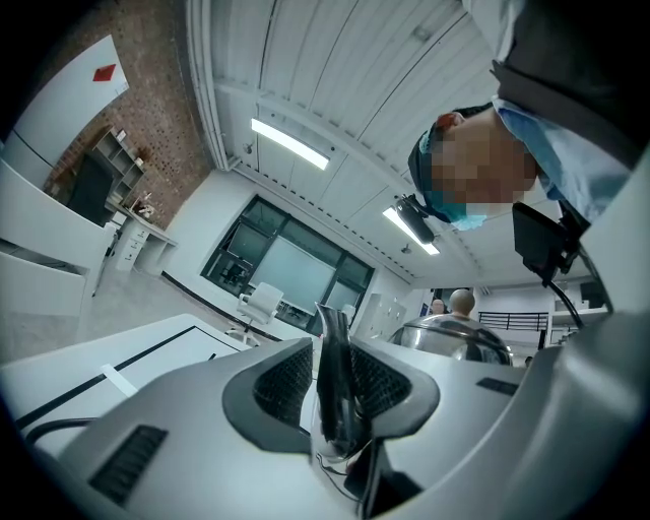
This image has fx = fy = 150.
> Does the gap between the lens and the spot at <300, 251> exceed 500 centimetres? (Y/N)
N.
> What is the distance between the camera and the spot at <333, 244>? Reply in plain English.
About 393 centimetres.
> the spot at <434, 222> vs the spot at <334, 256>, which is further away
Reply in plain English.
The farther one is the spot at <334, 256>.
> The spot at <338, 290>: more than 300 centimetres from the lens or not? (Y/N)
Y.
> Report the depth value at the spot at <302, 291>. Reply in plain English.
About 342 centimetres from the camera.
